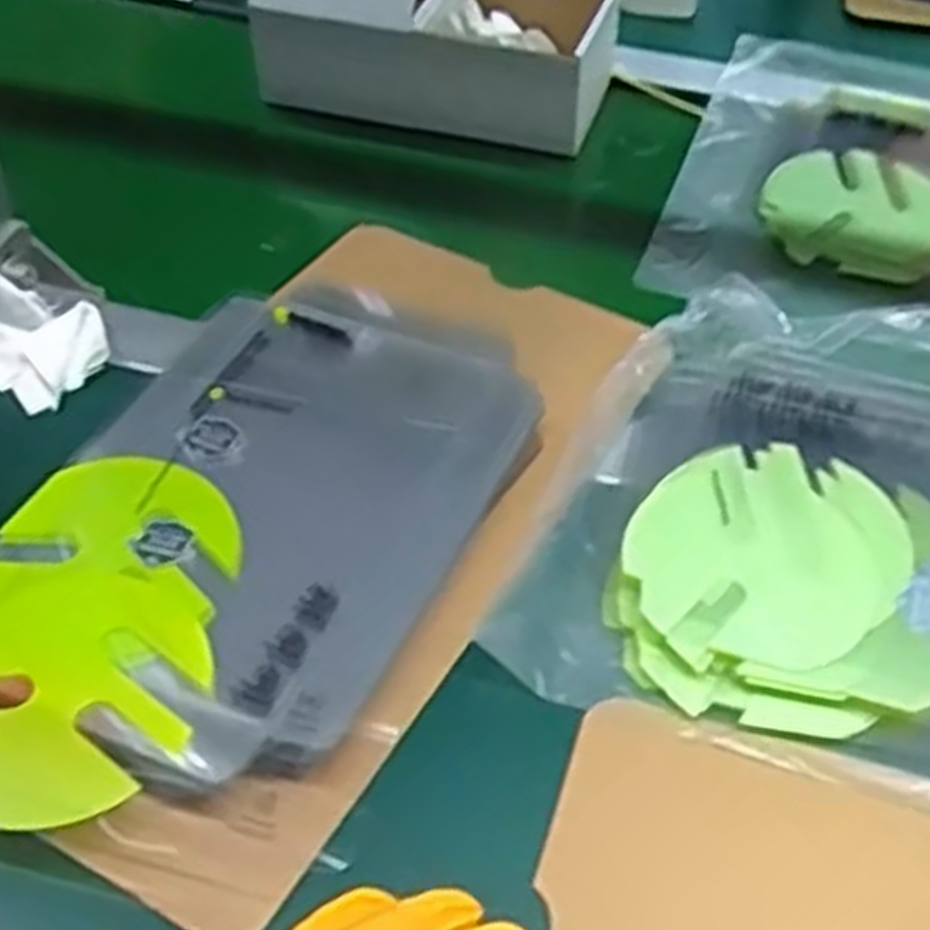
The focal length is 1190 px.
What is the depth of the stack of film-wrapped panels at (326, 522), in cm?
48.6
